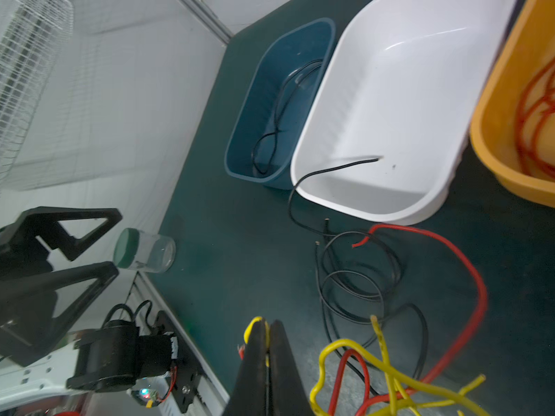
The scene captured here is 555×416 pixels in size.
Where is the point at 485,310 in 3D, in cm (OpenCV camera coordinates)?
(16.5, 7.7, 19.6)

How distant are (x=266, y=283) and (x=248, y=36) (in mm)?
635

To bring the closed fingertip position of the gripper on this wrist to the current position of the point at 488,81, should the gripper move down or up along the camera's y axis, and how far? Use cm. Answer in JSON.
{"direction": "up", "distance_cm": 13.7}

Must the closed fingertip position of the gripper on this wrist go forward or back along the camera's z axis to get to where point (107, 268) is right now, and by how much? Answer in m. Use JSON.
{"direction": "forward", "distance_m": 0.098}

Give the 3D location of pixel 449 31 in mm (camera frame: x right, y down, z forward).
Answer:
(193, -188, 266)

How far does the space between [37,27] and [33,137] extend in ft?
0.691

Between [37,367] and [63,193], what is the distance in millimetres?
364

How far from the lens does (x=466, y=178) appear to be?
0.228 m

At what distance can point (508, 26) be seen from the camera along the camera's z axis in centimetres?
18.4

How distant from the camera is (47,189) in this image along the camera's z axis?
51.7cm

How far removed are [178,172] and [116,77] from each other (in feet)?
0.890

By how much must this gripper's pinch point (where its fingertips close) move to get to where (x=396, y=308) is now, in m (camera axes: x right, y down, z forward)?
(0.120, 0.044, 0.141)

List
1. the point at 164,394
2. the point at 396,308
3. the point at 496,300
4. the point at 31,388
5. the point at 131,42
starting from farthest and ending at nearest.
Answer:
the point at 131,42 → the point at 164,394 → the point at 31,388 → the point at 396,308 → the point at 496,300

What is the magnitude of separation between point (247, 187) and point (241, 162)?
0.163 ft

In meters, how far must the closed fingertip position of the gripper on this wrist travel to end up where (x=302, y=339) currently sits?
0.223

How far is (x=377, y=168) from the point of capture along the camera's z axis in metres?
0.286

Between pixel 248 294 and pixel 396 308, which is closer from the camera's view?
pixel 396 308

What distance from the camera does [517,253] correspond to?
194 mm

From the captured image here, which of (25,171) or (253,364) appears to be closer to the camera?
(253,364)

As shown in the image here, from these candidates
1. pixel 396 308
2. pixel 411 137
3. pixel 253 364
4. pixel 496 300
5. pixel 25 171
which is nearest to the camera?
pixel 253 364

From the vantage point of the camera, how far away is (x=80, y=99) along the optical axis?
52.9 centimetres

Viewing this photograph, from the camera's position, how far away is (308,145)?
0.299m

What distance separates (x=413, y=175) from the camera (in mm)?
257

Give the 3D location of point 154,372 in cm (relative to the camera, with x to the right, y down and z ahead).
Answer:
(-20.7, 25.9, 39.2)

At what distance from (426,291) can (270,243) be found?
0.209 m

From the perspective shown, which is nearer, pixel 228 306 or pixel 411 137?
pixel 411 137

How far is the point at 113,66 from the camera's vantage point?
1.841 feet
